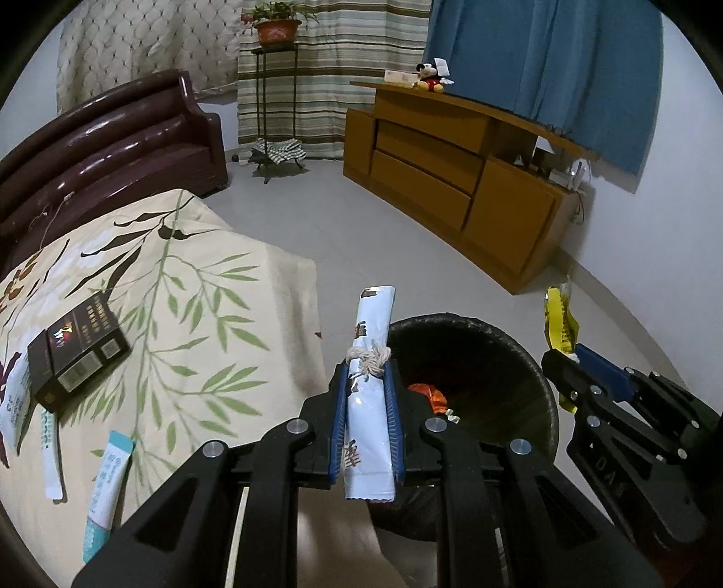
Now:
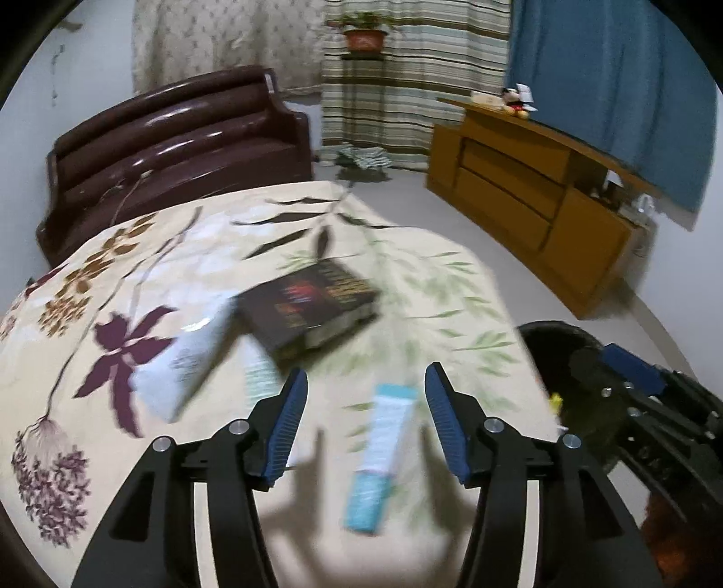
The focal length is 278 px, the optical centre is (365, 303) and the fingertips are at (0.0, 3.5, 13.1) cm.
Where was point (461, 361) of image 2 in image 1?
[185, 409]
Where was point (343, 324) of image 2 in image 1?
[96, 364]
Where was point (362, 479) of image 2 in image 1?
[87, 524]
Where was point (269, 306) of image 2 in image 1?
[42, 352]
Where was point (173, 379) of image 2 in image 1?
[10, 419]
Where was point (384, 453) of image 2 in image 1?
[97, 503]
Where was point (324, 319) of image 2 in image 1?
[68, 364]
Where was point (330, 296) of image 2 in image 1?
[82, 335]
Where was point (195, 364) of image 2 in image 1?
[16, 408]
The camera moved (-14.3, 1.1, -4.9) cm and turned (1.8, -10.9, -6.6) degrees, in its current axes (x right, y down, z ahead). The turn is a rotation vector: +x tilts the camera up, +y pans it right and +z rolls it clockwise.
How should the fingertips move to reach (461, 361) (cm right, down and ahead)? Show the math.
Match in image 1: (185, 409)
Lens distortion: too large to triangulate
Estimated depth ≈ 17.9 cm
Right of the camera ≈ 6.5 cm
Down from the camera ≈ 3.9 cm
From the fingertips = (right, down, depth) − fingertips = (6.5, 3.9, 17.9) − (0.0, 3.5, 13.1) = (6.5, 0.4, 4.8) cm
If I closed now, would that point be between the fingertips? no
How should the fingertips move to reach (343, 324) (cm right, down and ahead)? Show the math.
Match in image 1: (96, 364)
Lens distortion: too large to triangulate
Estimated depth ≈ 18.4 cm
Right of the camera = (x − centre x) × depth / focal length = (343 − 365) × 18.4 / 278 = -1.5 cm
Down from the camera = (y − centre y) × depth / focal length = (324 − 303) × 18.4 / 278 = 1.4 cm
From the fingertips = (right, down, depth) − fingertips = (-1.5, 1.4, 18.4) − (0.0, 3.5, 13.1) = (-1.5, -2.1, 5.3) cm
If I closed now, would that point be between the fingertips? no
